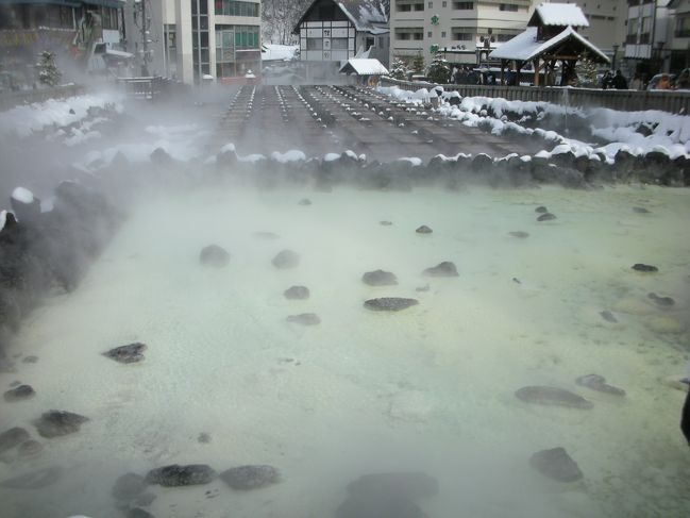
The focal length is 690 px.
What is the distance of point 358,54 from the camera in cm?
4991

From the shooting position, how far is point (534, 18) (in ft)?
75.0

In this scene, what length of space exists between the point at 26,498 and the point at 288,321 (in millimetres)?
2420

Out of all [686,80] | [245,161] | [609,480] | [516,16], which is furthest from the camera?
[516,16]

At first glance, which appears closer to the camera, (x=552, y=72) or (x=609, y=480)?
(x=609, y=480)

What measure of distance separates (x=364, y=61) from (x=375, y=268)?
3613cm

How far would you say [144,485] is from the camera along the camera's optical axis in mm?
3259

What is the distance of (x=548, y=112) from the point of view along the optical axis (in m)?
19.0

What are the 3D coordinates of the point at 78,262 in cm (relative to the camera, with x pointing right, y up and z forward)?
(-245, -3, 633)

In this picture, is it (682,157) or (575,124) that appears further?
(575,124)

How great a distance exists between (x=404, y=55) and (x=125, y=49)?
64.8ft

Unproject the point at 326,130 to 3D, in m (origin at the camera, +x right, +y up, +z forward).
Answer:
(-0.42, 2.96, 15.85)

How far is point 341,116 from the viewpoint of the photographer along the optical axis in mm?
19234

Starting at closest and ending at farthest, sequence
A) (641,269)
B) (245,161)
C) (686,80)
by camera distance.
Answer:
(641,269) → (245,161) → (686,80)

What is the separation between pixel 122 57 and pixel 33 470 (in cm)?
3116

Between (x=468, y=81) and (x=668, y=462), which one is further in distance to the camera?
(x=468, y=81)

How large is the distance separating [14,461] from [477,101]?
67.7ft

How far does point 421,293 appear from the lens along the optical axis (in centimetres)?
586

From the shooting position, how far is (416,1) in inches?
1838

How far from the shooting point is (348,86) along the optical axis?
3719cm

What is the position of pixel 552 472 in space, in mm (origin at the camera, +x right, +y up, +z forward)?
(1003, -1034, 3333)

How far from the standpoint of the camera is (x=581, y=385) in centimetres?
424

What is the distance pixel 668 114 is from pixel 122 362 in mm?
13765
